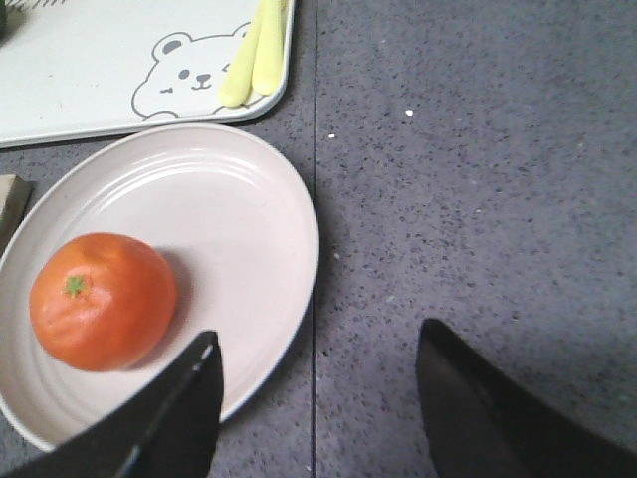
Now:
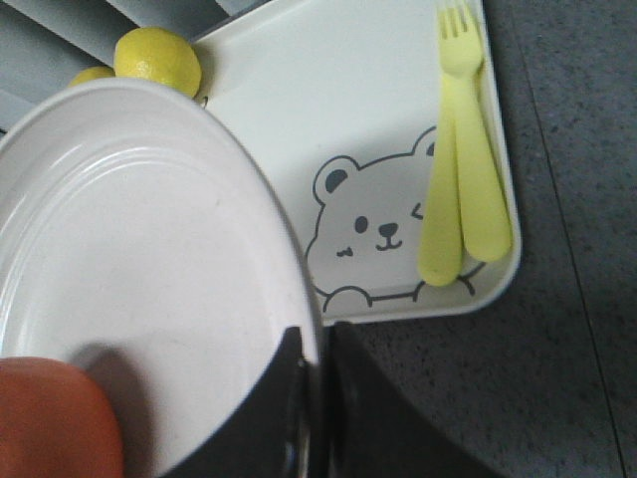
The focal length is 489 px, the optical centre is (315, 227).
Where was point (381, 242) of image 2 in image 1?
[196, 85]
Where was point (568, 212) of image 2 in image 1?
[319, 75]
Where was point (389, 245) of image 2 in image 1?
[201, 87]
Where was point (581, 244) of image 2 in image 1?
[322, 91]
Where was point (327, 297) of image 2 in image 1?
[145, 117]
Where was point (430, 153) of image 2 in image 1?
[243, 37]
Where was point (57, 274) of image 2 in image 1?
out of view
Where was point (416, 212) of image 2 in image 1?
[226, 68]
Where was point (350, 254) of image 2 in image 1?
[171, 91]
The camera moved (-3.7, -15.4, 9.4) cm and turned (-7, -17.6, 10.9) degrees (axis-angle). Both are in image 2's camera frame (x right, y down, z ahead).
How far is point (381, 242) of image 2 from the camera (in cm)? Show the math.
Same point in image 1: (196, 85)
Lens distortion: small
Without the rotation = (196, 85) rotated by (7, 17.6, -10.9) degrees = (316, 35)
Shift in y = 35 - 242 = -207 px
Pixels from centre = 35 - 227 = -192 px
Depth = (focal length * move down - pixels from centre * move ahead) / shift = (489 * (-15.4) - (-192) * 9.4) / (-207) = (-7530.6 - (-1804.8)) / (-207) = -5725.8 / (-207) = 27.7 cm
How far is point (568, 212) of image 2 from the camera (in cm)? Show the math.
Same point in image 1: (319, 75)
Lens distortion: small
Without the rotation = (319, 75) rotated by (7, 17.6, -10.9) degrees = (439, -15)
Shift in y = -15 - 212 = -227 px
Pixels from centre = -15 - 227 = -242 px
Depth = (focal length * move down - pixels from centre * move ahead) / shift = (489 * (-15.4) - (-242) * 9.4) / (-227) = (-7530.6 - (-2274.8)) / (-227) = -5255.8 / (-227) = 23.2 cm
